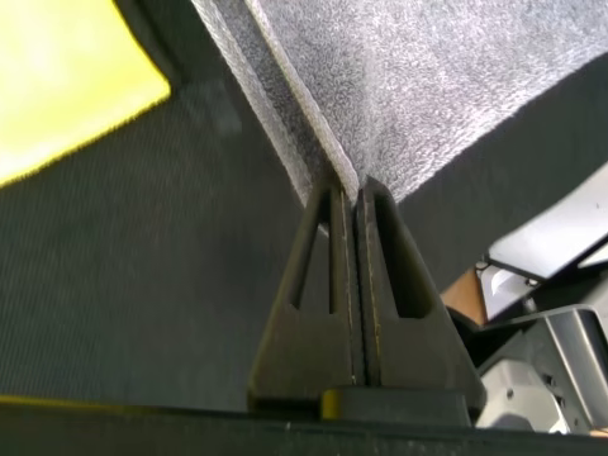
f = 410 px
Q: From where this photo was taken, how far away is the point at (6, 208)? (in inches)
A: 6.2 inches
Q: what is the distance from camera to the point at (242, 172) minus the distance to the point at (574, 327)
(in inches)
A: -6.1 inches
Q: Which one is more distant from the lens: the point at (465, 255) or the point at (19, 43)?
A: The point at (465, 255)
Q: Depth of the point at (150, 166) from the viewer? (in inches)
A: 7.1 inches
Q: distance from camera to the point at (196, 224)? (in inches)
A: 7.6 inches
